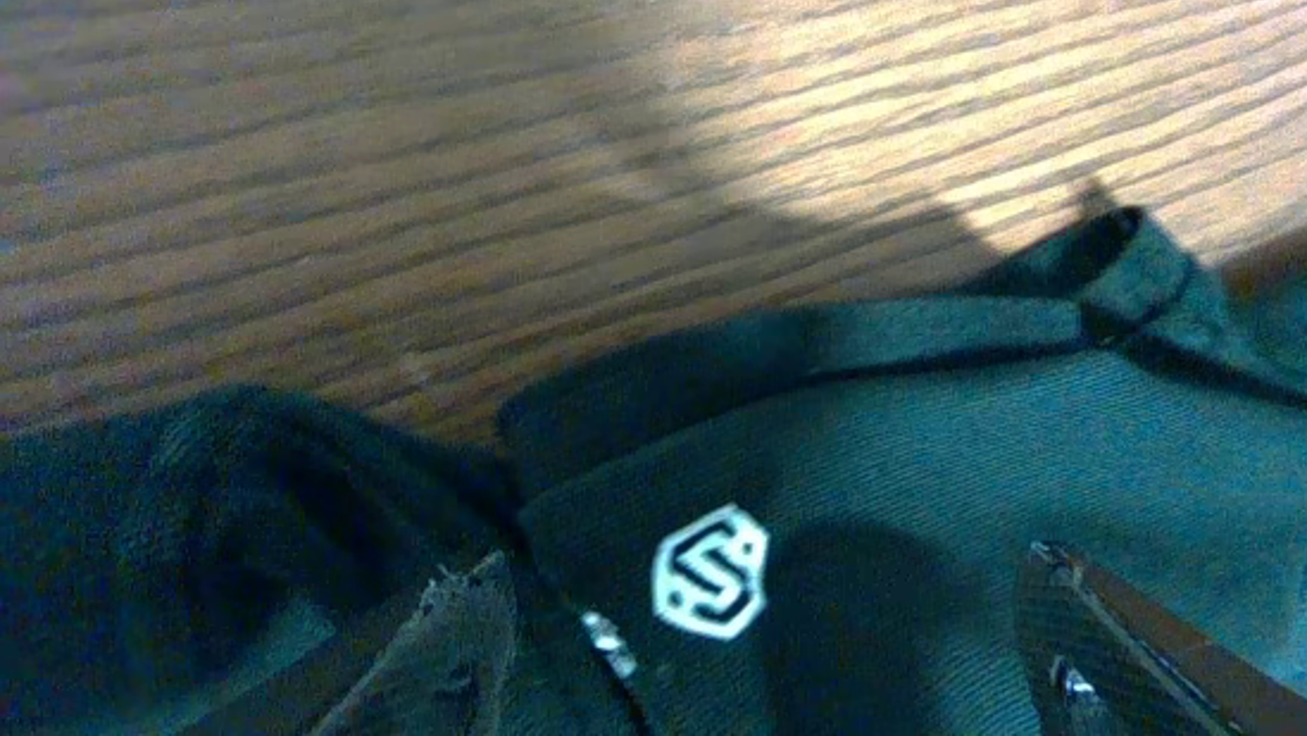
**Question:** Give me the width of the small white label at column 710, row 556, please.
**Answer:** 1.7 centimetres

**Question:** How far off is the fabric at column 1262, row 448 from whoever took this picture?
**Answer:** 15.6 centimetres

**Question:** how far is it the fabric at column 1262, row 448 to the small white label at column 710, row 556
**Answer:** 11.7 centimetres

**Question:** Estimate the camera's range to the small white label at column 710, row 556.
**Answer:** 11.6 centimetres

